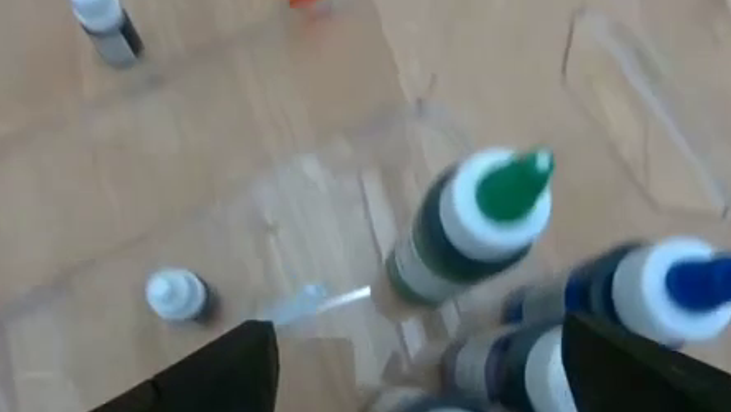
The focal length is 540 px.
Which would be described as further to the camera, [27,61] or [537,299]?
[27,61]

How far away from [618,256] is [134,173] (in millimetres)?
191

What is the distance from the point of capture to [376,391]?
0.212m

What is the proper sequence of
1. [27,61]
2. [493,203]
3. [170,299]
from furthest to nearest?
1. [27,61]
2. [170,299]
3. [493,203]

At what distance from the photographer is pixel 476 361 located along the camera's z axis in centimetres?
17.5

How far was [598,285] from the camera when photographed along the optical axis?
0.490ft

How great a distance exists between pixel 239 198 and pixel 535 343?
0.460 feet

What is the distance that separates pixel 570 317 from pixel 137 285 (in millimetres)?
175

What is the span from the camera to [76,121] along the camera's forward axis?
235mm

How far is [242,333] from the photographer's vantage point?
3.59 inches

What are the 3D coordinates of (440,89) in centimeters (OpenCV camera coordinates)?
(3.6, -5.5, 25.6)

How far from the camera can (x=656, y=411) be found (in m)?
0.073

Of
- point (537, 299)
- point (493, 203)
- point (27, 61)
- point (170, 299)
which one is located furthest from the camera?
point (27, 61)

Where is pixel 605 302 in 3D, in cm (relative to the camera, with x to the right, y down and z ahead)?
(6.7, 2.7, 14.6)

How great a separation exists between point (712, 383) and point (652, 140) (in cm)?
21.7

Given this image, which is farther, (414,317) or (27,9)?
(27,9)

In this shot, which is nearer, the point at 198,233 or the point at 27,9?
the point at 198,233

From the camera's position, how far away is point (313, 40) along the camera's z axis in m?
0.257

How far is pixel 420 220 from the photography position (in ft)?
0.519

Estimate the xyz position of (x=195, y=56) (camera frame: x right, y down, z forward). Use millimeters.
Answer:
(-78, -68, 249)

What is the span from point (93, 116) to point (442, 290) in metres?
0.170

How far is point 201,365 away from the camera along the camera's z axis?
77mm

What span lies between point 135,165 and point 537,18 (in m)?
0.206
